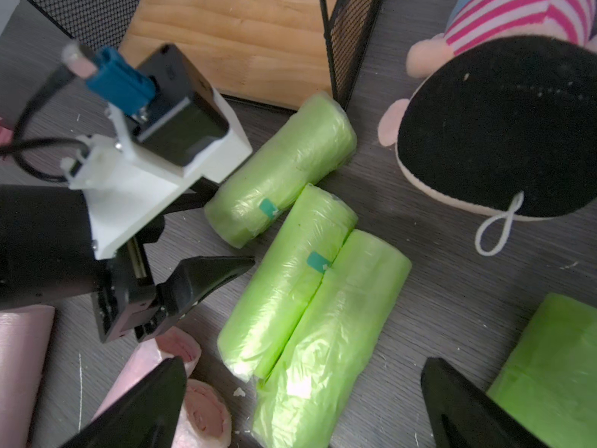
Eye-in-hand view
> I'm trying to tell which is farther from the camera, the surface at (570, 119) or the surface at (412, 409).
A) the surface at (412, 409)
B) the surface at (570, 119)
A
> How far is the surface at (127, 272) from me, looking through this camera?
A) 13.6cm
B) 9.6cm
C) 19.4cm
A
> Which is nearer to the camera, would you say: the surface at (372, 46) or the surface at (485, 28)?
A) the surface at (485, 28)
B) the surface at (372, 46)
A
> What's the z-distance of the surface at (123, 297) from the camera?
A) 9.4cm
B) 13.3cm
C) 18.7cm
B
